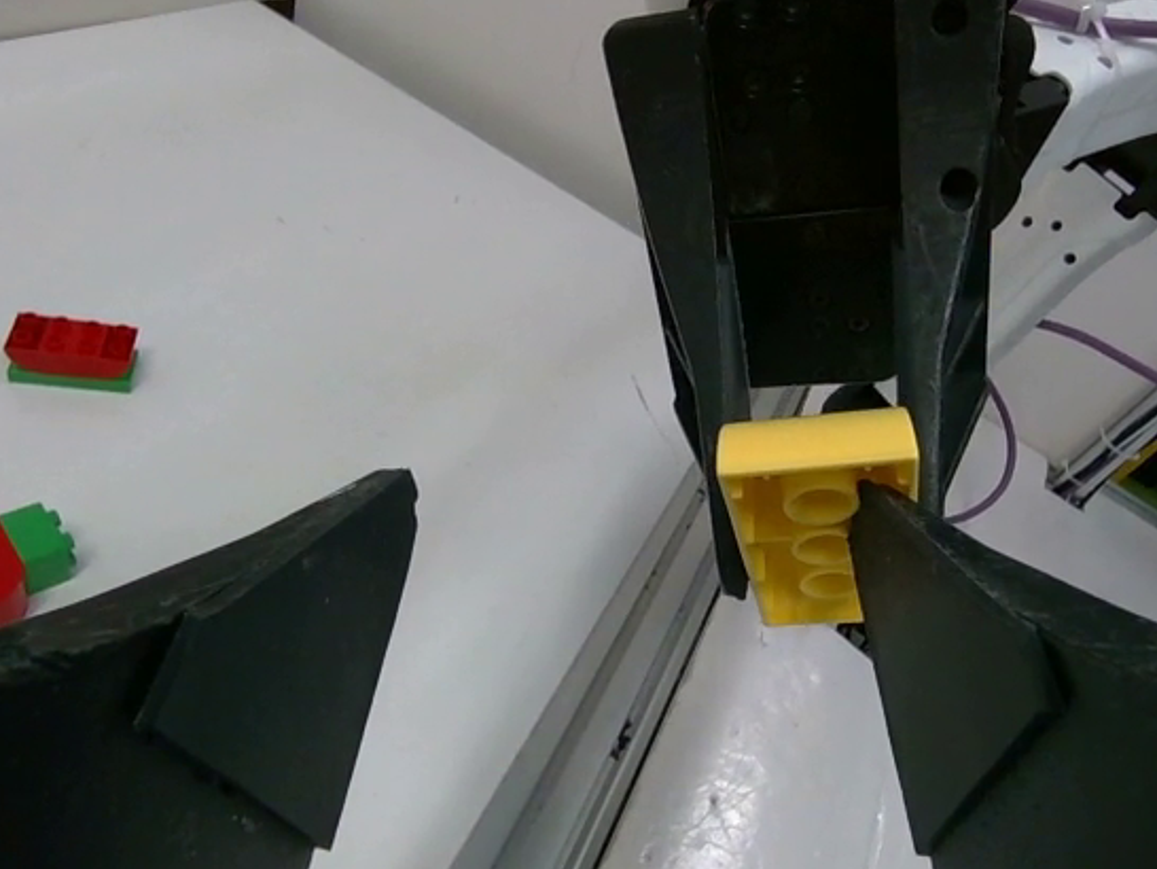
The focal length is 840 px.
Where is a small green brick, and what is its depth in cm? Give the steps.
Pixel: (32, 526)
Opposite edges: (27, 507), (57, 584)
Span in pixels = sqrt((57 - 27)^2 + (584 - 507)^2) = 83 px
True span: about 4.2 cm
Distance = focal length * true span / span in pixels = 840 * 4.2 / 83 = 42.5 cm
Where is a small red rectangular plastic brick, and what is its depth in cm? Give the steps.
Pixel: (56, 346)
Opposite edges: (66, 376), (73, 321)
Span in pixels = sqrt((73 - 66)^2 + (376 - 321)^2) = 55 px
True span: about 3.4 cm
Distance = focal length * true span / span in pixels = 840 * 3.4 / 55 = 51.9 cm
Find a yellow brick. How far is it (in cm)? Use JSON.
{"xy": [791, 473], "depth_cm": 14.1}
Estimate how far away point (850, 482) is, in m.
0.140
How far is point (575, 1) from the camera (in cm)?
84.6
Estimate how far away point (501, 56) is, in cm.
90.9
